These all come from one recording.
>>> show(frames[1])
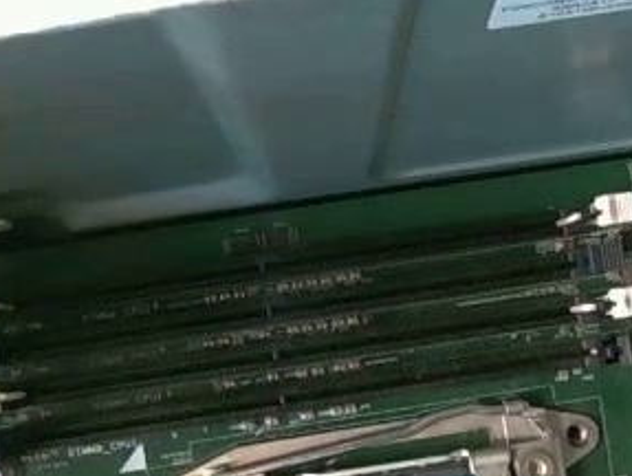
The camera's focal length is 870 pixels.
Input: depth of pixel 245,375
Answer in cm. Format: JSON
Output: {"result_cm": 20.1}
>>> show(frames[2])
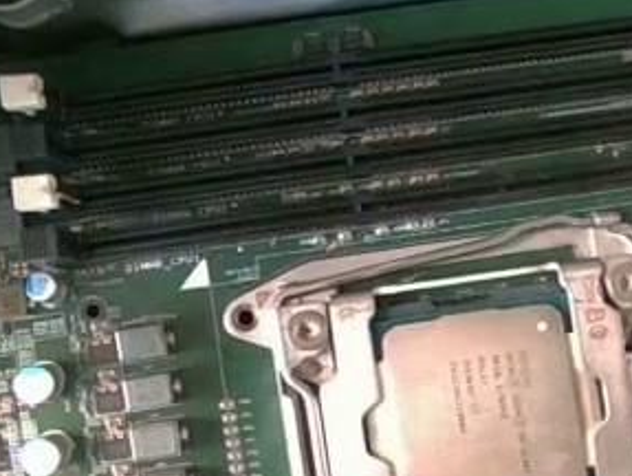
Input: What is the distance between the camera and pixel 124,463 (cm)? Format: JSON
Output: {"result_cm": 18.4}
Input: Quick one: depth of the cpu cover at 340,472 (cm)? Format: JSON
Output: {"result_cm": 17.8}
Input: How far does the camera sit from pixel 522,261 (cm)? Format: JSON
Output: {"result_cm": 18.6}
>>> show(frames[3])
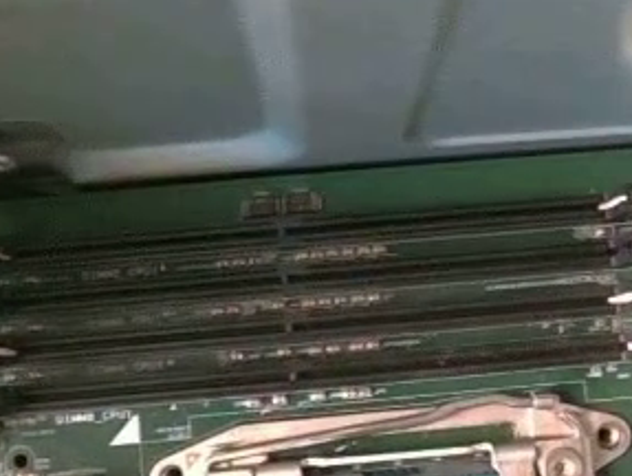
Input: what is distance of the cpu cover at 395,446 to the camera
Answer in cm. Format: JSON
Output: {"result_cm": 18.1}
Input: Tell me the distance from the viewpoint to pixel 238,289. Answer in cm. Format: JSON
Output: {"result_cm": 18.7}
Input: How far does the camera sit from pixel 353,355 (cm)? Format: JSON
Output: {"result_cm": 18.5}
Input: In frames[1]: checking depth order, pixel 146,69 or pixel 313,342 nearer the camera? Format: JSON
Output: {"result": "pixel 146,69"}
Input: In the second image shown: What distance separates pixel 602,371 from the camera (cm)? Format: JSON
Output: {"result_cm": 17.9}
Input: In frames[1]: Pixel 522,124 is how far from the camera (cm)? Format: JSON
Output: {"result_cm": 16.5}
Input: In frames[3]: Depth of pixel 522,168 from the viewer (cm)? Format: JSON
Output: {"result_cm": 19.2}
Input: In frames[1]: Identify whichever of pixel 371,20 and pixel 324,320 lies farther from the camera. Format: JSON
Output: {"result": "pixel 324,320"}
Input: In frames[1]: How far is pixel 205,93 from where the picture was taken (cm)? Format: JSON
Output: {"result_cm": 12.7}
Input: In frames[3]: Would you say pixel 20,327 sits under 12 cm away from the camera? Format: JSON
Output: {"result": false}
